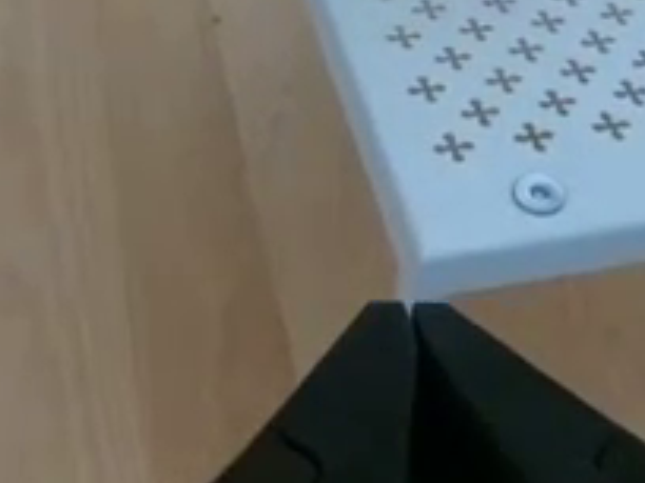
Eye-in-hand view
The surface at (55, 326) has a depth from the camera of 322 mm.
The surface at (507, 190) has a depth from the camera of 183 mm.
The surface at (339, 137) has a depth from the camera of 380 mm.
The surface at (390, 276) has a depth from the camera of 341 mm.
